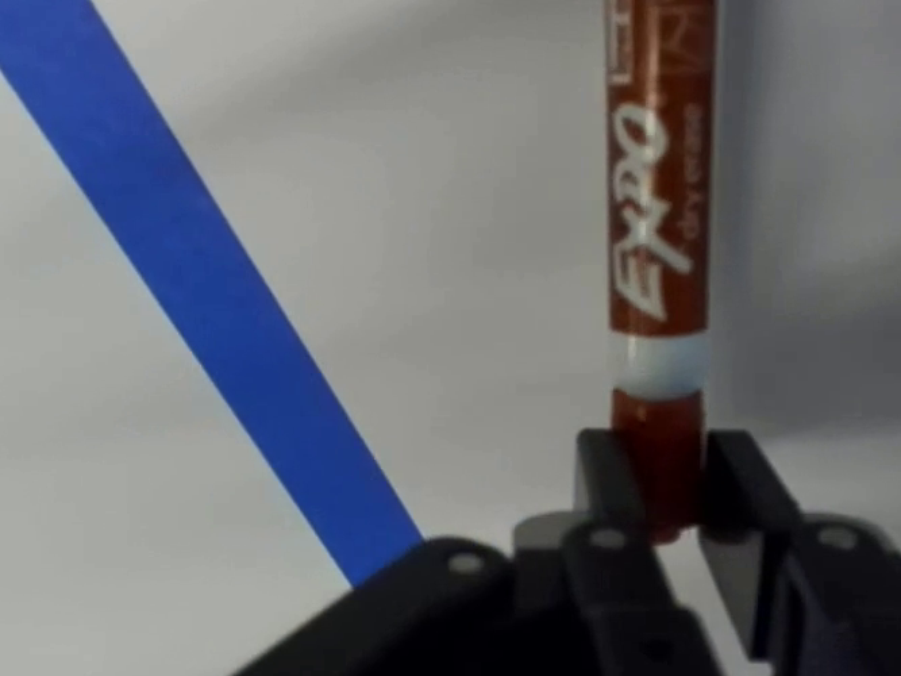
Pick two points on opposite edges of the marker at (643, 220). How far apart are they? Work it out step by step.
True size ≈ 1.6 cm
Edges: (608, 220), (709, 220)
Apparent size = 709 − 608 = 101 px
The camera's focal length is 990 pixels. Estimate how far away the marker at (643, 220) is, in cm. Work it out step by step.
Depth = focal length × true size ÷ apparent size = 990 × 1.6 ÷ 101 = 15.7 cm
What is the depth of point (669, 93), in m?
0.146
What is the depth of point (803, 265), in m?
0.187
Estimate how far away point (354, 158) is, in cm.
18.4
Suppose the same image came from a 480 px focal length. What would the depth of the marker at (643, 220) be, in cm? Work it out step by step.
Depth = focal length × true size ÷ apparent size = 480 × 1.6 ÷ 101 = 7.6 cm
